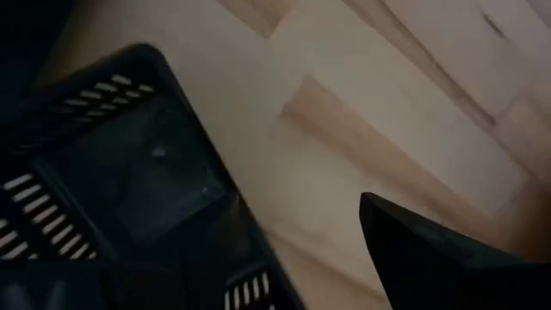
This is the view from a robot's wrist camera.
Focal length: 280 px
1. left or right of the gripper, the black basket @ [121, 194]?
Left.
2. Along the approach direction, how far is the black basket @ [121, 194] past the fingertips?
About 0.046 m.
